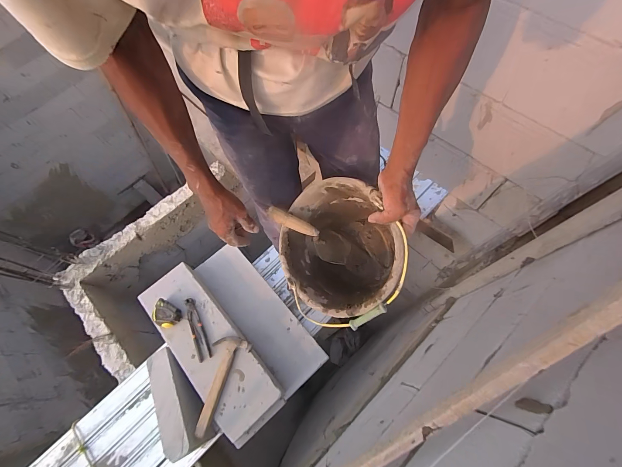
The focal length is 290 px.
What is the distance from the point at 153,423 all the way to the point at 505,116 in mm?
1442

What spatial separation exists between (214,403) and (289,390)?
0.752 feet

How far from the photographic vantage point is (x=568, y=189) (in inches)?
28.92

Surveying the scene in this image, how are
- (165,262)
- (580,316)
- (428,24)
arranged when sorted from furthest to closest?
(165,262)
(428,24)
(580,316)

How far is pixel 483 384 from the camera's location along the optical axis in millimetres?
340

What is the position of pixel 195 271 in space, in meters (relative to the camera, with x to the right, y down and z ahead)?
(-0.430, 0.142, 1.085)

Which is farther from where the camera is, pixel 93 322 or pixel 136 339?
pixel 136 339

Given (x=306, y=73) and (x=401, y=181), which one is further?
(x=401, y=181)

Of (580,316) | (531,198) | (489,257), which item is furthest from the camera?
(489,257)

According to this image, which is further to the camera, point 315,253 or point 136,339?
point 136,339

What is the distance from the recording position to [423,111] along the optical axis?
1.408 ft

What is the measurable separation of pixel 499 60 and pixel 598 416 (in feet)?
2.34

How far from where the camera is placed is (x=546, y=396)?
314mm

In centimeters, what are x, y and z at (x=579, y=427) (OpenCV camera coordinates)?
(23.8, 17.2, 25.8)

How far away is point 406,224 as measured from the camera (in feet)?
1.77

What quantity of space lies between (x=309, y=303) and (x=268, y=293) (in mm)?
538

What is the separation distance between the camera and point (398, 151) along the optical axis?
1.590ft

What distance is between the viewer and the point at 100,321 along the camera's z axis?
1185 mm

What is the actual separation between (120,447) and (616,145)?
5.291ft

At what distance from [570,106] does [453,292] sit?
693mm

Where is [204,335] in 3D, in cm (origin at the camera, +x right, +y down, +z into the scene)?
(-35.3, 33.8, 96.2)

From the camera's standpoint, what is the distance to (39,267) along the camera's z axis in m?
1.14

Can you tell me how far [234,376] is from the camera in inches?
35.75
